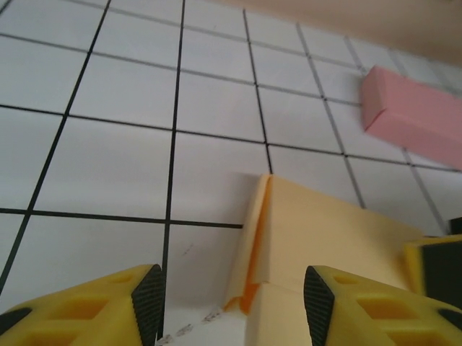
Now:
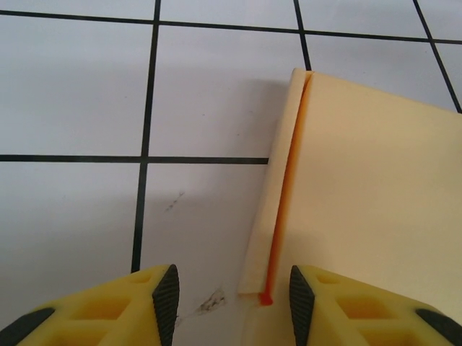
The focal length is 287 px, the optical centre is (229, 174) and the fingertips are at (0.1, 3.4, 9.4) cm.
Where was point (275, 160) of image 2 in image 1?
[251, 227]
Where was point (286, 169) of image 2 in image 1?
[258, 232]
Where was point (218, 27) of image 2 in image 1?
[214, 137]
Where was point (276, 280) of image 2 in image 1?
[255, 294]
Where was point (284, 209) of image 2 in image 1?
[257, 254]
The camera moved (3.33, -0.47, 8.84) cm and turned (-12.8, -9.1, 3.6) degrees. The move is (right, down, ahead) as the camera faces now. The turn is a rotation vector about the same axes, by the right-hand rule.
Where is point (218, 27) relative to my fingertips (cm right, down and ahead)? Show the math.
Match in image 1: (214, 137)
Lens distortion: small
Without the rotation = (214, 137) rotated by (12.8, 9.1, -3.6) degrees = (256, 68)
Parallax in y = 68 - 27 = 41 px
Pixels from centre = 68 - 174 = -106 px
Depth = (focal length * move down - pixels from centre * move ahead) / parallax = (287 * (-0.47) - (-106) * 8.84) / 41 = (-134.89 - (-937.04)) / 41 = 802.15 / 41 = 19.6 cm
Right of the camera ≈ -0.8 cm
Down from the camera ≈ -10.2 cm
Offset = (right, down, depth) - fingertips = (-0.8, -10.2, 19.6) - (0.1, 3.4, 9.4) = (-0.9, -13.6, 10.2) cm
Between the fingers? no
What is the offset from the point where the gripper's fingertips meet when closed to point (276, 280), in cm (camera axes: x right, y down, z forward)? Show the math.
Match in image 1: (255, 294)
Lens distortion: small
Without the rotation = (255, 294) rotated by (12.8, 9.1, -3.6) degrees = (304, 223)
Parallax in y = 223 - 280 = -57 px
Pixels from centre = 223 - 174 = 49 px
Depth = (focal length * move down - pixels from centre * move ahead) / parallax = (287 * (-0.47) - 49 * 8.84) / (-57) = (-134.89 - 433.16) / (-57) = -568.05 / (-57) = 10.0 cm
Right of the camera = (x - centre x) * depth / focal length = (276 - 229) * 10.0 / 287 = 1.6 cm
Down from the camera = (y - centre y) * depth / focal length = (280 - 174) * 10.0 / 287 = 3.7 cm
Offset = (right, down, depth) - fingertips = (1.6, 3.7, 10.0) - (0.1, 3.4, 9.4) = (1.5, 0.3, 0.6) cm
Between the fingers? yes
